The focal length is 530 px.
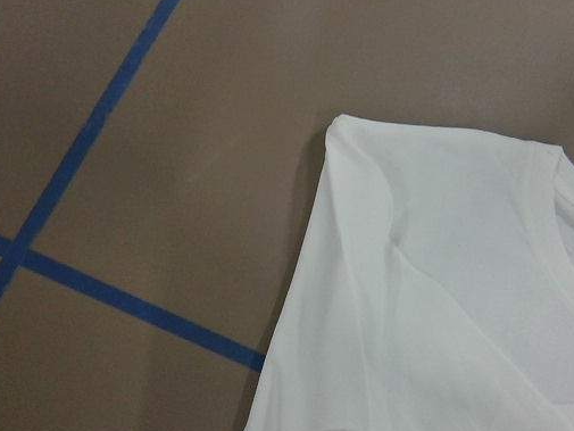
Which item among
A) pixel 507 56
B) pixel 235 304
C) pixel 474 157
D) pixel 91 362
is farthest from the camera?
pixel 507 56

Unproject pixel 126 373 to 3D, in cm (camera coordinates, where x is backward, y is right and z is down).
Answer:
(-28.4, -8.5, 8.4)

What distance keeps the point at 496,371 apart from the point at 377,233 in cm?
11.2

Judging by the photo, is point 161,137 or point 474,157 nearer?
point 161,137

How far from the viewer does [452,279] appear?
348 mm

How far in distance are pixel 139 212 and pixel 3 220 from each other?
71 mm

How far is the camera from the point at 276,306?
31.5 cm

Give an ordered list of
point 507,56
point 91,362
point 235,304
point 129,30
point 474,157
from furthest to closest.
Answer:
point 507,56 > point 474,157 > point 129,30 > point 235,304 > point 91,362

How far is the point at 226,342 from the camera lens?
302 mm

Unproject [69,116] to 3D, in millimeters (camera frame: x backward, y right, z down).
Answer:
(-316, -129, -59)

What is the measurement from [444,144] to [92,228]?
24.3 centimetres

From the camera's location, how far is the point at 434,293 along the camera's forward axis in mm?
336

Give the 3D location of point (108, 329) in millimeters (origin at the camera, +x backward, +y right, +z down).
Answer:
(-288, -96, 61)

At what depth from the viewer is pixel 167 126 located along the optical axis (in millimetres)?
330

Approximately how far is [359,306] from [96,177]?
0.566ft

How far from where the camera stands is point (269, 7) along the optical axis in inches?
14.75

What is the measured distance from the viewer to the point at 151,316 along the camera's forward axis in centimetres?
29.6

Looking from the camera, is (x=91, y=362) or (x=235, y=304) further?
(x=235, y=304)

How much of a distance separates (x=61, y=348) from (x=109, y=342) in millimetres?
24

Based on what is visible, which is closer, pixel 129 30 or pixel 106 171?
pixel 106 171

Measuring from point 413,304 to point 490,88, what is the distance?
0.616 ft

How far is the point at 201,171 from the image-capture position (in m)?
0.327

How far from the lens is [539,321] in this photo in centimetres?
35.6
